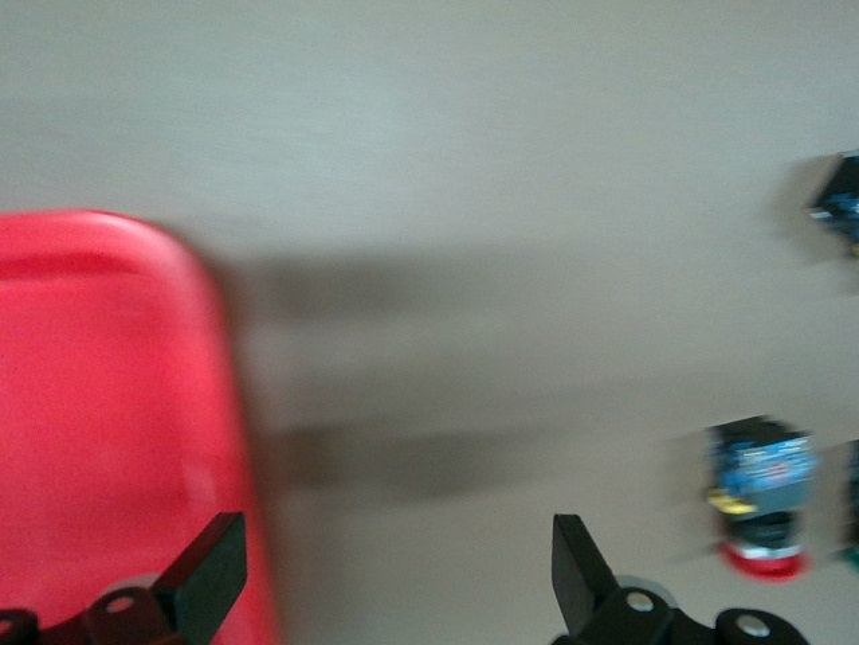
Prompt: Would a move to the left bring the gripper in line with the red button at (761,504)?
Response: No

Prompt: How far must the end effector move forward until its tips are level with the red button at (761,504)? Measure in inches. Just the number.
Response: 3.6

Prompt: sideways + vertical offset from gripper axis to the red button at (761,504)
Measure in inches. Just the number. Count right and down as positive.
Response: [6.8, 1.3]

